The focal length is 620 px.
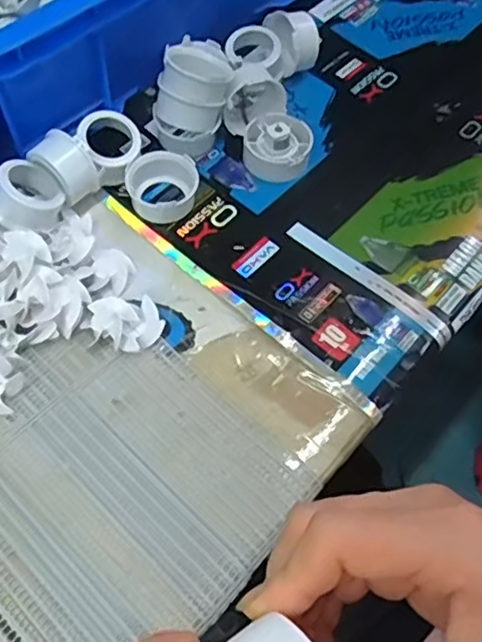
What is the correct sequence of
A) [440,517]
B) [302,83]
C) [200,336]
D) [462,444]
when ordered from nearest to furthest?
[440,517], [200,336], [302,83], [462,444]

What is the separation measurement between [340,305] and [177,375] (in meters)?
0.124

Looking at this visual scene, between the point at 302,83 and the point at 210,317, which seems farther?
the point at 302,83

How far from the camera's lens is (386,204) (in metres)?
0.483

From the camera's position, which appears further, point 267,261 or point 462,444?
point 462,444

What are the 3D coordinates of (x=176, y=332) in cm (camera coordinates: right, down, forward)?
(-4.4, 0.8, 42.7)

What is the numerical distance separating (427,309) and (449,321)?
0.018 m

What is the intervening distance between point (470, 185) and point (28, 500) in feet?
1.291

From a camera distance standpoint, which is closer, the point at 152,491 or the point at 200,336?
the point at 152,491

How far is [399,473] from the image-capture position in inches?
43.39

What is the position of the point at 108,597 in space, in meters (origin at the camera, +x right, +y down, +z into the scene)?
(-0.072, 0.149, 0.344)

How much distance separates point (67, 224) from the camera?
0.455 meters

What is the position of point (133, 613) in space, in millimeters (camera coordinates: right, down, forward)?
(-57, 156, 339)

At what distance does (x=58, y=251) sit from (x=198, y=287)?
0.100 m

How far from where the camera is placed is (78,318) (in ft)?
1.347

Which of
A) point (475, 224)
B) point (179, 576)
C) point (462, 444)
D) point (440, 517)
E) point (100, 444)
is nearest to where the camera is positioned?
point (440, 517)

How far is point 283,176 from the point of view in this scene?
0.492m

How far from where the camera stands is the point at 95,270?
43.3 cm

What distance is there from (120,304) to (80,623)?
0.189 m

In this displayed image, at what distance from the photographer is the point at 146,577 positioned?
1.144ft

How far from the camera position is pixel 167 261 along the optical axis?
0.456 m

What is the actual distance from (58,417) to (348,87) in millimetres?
381

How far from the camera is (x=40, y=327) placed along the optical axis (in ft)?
1.333
